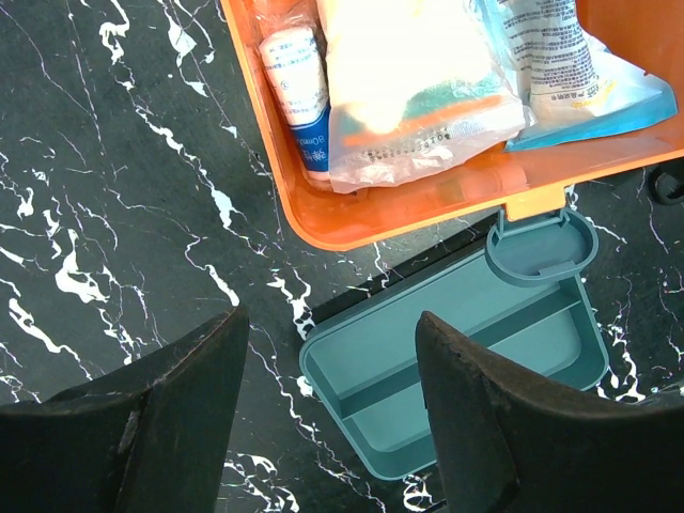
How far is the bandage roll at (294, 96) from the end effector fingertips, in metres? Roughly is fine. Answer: about 0.13 metres
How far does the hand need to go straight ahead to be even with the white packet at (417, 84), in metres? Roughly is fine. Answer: about 0.11 metres
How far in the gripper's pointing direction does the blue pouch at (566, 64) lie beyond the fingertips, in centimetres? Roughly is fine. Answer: about 14 centimetres
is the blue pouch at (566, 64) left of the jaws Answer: no
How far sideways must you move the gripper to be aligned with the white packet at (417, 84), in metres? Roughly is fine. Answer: right by 0.04 metres
